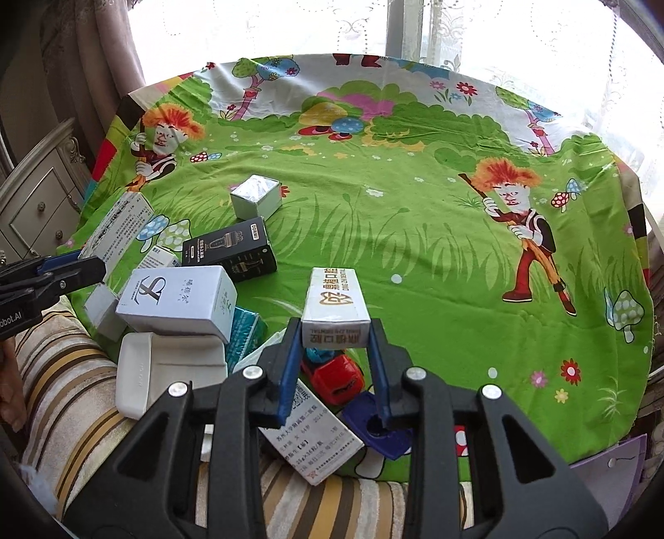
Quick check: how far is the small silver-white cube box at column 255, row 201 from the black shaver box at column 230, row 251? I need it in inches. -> About 2.8 in apart.
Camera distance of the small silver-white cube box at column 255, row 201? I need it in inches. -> Approximately 9.8 in.
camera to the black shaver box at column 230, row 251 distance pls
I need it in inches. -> Estimated at 8.0 in.
